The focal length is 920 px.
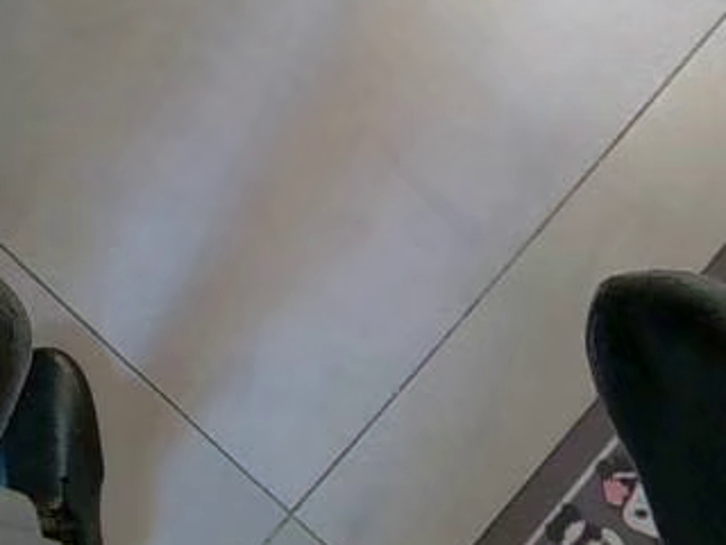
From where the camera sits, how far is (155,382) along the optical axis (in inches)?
25.20

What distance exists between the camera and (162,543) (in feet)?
2.107

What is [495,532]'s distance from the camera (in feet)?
2.218

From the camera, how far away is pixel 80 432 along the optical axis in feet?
2.012

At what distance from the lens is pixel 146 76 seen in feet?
2.072

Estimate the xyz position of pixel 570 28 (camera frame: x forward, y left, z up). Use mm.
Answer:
(685, -153, 182)

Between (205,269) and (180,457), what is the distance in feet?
0.441

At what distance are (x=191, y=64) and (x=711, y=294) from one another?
58.6 cm

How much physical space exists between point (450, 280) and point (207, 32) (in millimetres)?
251

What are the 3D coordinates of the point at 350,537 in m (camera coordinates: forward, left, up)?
(0.662, 0.011, -0.188)

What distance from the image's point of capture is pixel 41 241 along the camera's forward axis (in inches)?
24.55

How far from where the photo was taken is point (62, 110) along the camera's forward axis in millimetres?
623

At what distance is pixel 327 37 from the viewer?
25.71 inches

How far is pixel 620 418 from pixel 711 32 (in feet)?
2.202

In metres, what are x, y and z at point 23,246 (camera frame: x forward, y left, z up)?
(0.622, 0.242, 0.017)

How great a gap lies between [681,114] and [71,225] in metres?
0.458

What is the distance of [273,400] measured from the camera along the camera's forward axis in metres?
0.653

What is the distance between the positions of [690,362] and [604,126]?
631 millimetres
